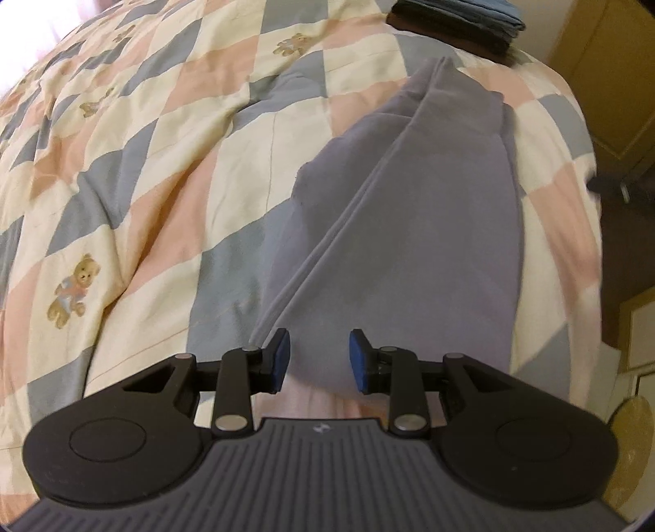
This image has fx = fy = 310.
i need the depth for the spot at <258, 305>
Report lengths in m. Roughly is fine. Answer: 0.24 metres
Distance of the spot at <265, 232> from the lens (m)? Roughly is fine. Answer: 0.26 metres
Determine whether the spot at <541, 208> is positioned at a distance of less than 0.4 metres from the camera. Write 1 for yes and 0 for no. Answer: 1
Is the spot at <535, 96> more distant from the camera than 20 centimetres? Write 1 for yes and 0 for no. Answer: 1
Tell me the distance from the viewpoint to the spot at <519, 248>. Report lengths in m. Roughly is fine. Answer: 0.23 metres
